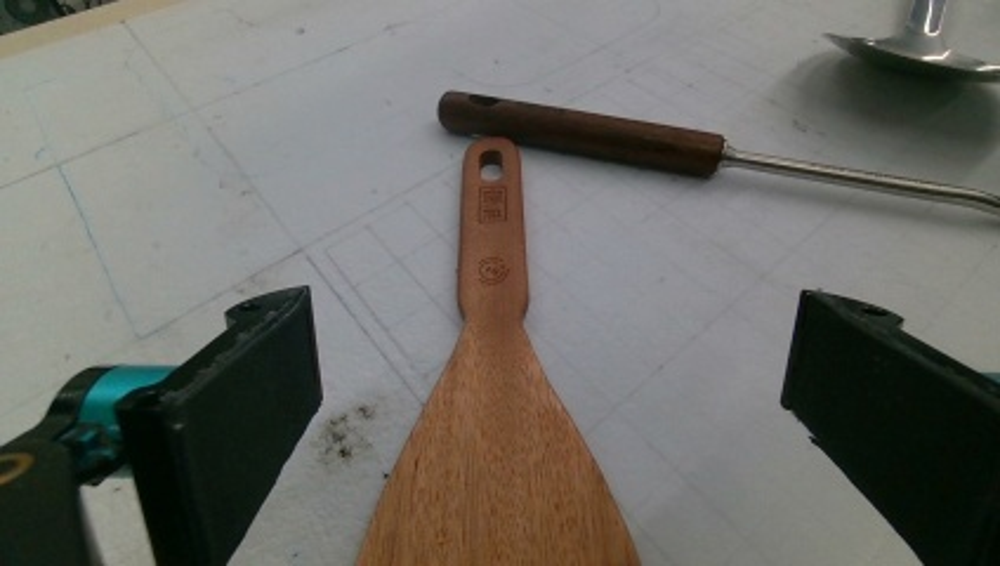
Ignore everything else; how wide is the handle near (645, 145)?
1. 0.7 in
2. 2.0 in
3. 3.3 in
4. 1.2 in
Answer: 1.
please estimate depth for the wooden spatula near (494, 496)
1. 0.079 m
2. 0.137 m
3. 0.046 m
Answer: 2.
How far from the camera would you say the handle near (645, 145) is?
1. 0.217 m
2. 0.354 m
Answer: 1.
